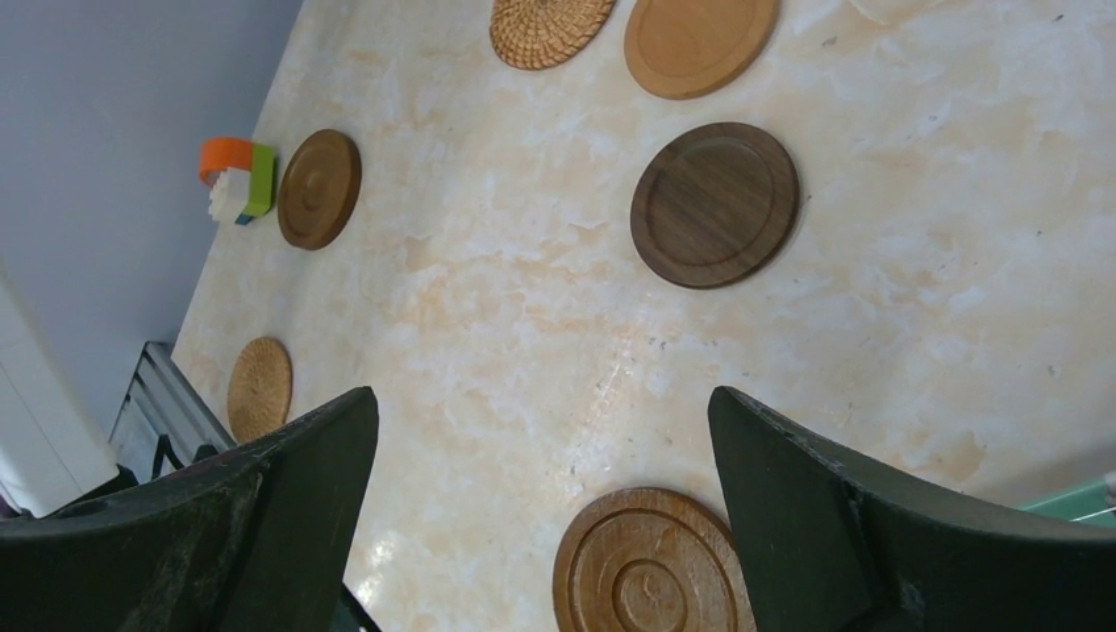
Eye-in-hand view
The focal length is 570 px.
Question: Would the dark brown coaster at (715, 206) make it through a 0.17 m-wide passage? (Y/N)
Answer: Y

Question: What distance is there between the ridged coaster at (653, 566) and the dark brown coaster at (715, 206)? [m] A rough figure will do. Reply in plain English.
Answer: The real-world distance between the ridged coaster at (653, 566) and the dark brown coaster at (715, 206) is approximately 0.19 m.

Question: Please tell me the depth of the ridged coaster at (653, 566) as seen from the camera. [m] A rough figure will do. Reply in plain English.
Answer: Seen from the camera, the ridged coaster at (653, 566) lies at a depth of 0.29 m.

